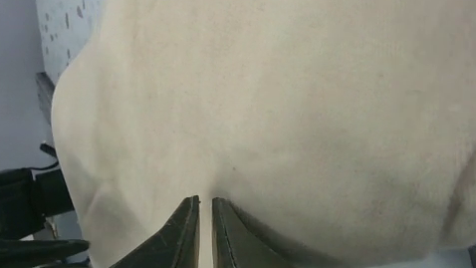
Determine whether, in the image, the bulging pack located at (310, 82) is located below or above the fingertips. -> Above
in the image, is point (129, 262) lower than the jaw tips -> Yes
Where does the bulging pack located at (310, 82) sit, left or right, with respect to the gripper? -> Right
